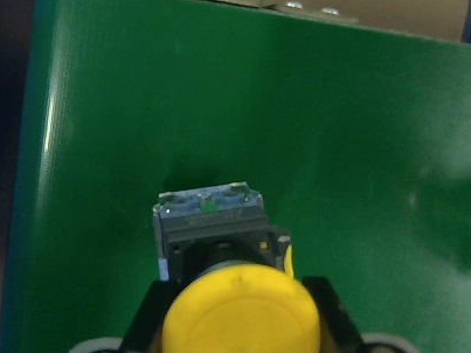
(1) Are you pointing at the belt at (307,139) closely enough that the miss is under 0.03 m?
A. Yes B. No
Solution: B. No
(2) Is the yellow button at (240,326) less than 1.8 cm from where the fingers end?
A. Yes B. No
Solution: B. No
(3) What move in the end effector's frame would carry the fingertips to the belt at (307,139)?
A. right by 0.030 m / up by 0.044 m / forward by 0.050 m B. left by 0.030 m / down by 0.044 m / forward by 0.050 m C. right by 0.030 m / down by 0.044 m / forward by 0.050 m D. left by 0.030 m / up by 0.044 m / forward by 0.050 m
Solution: A. right by 0.030 m / up by 0.044 m / forward by 0.050 m
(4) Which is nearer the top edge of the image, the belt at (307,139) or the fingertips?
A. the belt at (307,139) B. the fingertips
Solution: A. the belt at (307,139)
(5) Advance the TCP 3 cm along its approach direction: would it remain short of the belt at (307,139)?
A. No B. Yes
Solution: B. Yes
